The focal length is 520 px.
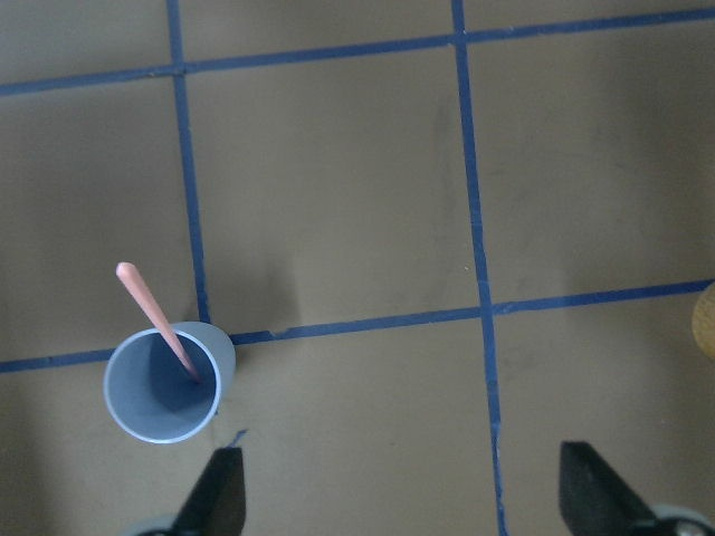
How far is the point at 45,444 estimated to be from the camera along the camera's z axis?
46.2 centimetres

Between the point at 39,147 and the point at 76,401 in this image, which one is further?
the point at 76,401

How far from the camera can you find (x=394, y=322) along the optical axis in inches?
17.91

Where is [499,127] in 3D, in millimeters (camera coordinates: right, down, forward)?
(117, -118, 436)

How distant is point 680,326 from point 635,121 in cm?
18.6

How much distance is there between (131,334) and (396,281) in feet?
0.768

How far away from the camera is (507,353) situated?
1.514ft

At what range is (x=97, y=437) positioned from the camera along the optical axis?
462mm

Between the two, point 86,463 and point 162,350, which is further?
point 86,463

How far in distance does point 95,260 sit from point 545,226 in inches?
15.19

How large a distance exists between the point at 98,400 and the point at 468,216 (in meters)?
0.361

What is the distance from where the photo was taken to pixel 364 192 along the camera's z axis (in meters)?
0.440

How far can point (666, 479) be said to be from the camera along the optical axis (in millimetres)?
482

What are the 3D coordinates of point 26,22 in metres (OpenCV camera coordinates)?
(-0.269, -0.198, 0.416)

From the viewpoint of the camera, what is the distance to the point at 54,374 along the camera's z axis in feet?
1.488

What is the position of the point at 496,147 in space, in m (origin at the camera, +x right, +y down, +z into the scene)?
(0.115, -0.101, 0.438)

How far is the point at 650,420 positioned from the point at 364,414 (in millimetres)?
262

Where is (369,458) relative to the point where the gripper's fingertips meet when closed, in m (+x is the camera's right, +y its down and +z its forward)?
(-0.003, 0.115, 0.311)

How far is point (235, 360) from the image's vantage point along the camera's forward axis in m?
0.453

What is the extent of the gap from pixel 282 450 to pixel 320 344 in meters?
0.104

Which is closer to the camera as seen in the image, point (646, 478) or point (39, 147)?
point (39, 147)

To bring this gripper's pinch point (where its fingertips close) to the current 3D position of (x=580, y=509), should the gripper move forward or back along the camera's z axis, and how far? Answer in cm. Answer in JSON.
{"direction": "back", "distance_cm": 2.7}

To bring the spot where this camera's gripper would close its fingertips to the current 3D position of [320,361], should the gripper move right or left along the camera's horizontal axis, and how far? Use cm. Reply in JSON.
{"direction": "left", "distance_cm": 4.7}

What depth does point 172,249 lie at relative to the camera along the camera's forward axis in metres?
0.442

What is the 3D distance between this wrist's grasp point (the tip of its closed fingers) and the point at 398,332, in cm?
29.7
